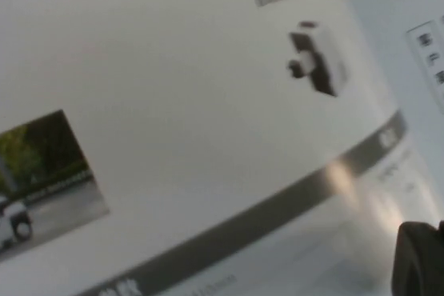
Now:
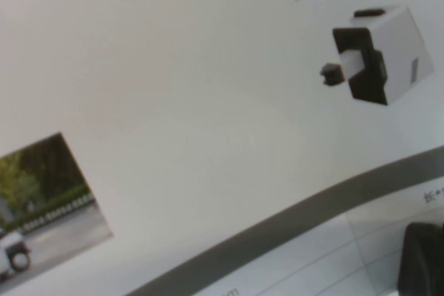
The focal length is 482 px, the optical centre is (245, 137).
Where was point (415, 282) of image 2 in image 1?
on the gripper
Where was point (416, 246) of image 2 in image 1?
on the gripper
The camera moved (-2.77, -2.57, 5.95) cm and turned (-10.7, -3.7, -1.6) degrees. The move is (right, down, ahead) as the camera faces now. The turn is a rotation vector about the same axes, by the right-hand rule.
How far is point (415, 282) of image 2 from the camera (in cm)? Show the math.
Match in image 1: it moves with the camera, so can't triangulate
Depth: about 10.0 cm
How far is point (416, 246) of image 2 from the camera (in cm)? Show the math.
Match in image 1: it moves with the camera, so can't triangulate
Depth: about 10.2 cm
